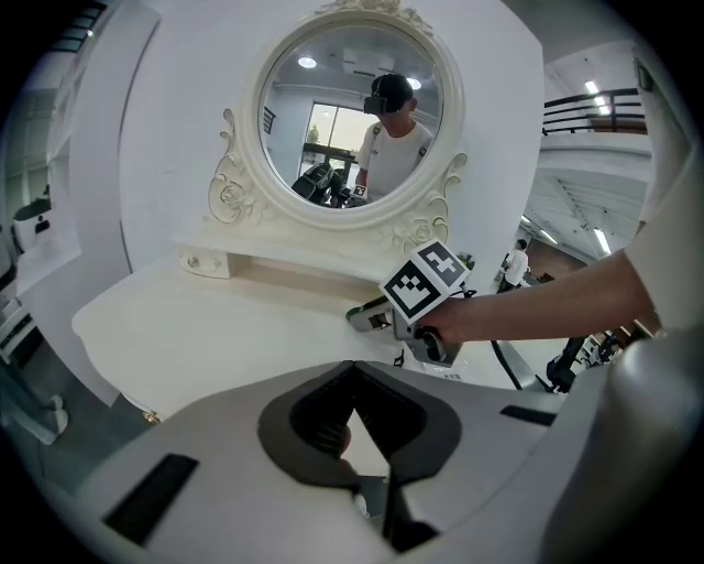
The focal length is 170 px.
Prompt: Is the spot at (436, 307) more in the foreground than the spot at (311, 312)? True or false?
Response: True

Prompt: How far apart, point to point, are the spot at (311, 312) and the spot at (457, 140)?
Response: Roughly 20.6 in

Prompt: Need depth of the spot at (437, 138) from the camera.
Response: Roughly 11.6 in

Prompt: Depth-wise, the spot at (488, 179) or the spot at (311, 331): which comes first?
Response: The spot at (311, 331)

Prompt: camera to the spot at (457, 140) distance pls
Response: Roughly 11.3 in

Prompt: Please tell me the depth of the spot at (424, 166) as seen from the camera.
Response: Roughly 12.8 in

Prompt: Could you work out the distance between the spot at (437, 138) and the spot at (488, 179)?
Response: Roughly 8.1 in

